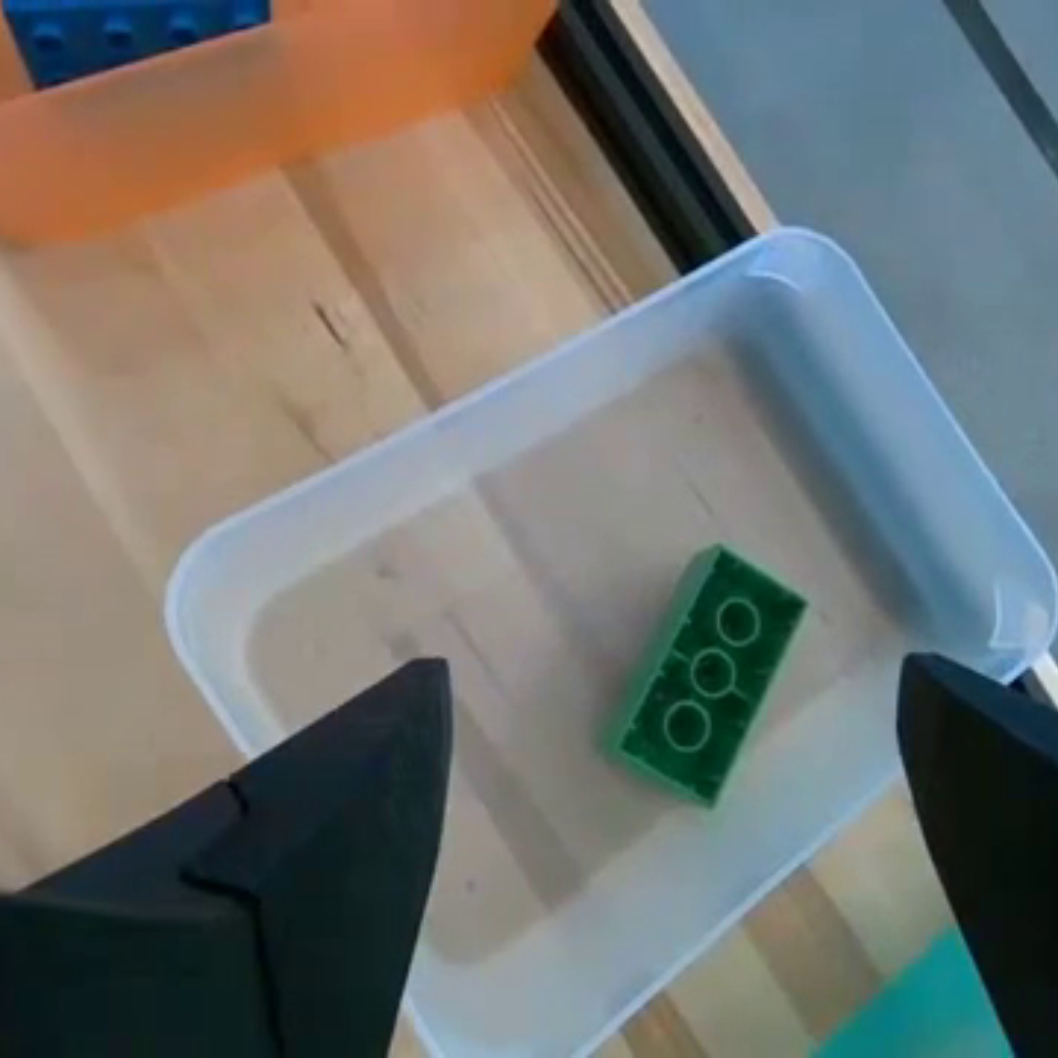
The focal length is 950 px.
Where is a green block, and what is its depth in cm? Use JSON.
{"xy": [703, 674], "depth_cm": 26.2}
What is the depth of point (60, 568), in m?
0.24
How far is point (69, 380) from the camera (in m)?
0.25
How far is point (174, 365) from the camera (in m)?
0.26
